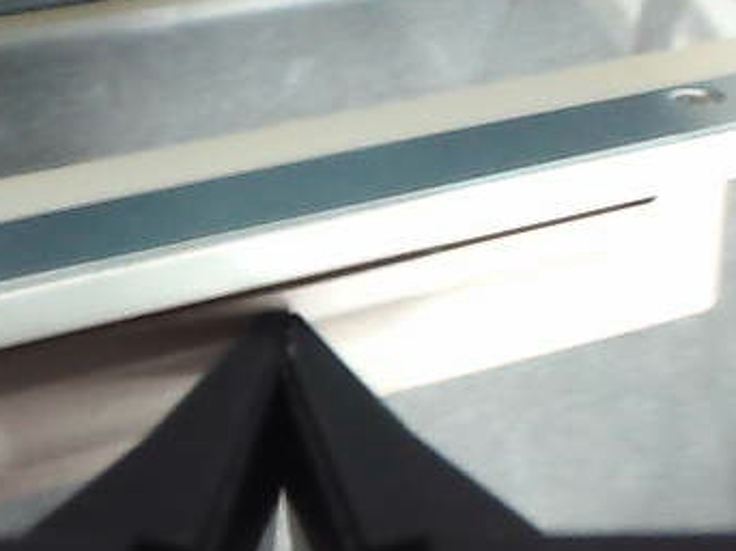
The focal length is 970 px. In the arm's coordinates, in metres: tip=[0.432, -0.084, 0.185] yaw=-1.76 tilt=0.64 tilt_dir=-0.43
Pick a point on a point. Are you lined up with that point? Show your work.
Point: pixel (280, 328)
Where the gripper would land if lowered vertically: (195, 396)
Error right in the image ≈ -0.001 m
Error up in the image ≈ 0.007 m
Image right, in the arm's axes = (cos(yaw), sin(yaw)) = (cos(-1.76), sin(-1.76)) = (-0.188, -0.982)
Image up, in the arm's axes = (-sin(yaw), cos(yaw)) = (0.982, -0.188)
Move = error right · image right + error up · image up = -0.001 · (-0.188, -0.982) + 0.007 · (0.982, -0.188) = (0.007, 0.000) m
Goal = tip + move = (0.432, -0.084) + (0.007, 0.000) = (0.439, -0.084) m
Distance to move = √(0.007² + 0.000²) = 0.007 m
Lined up (within 0.02 m)? 0.007 < 0.02, so yes
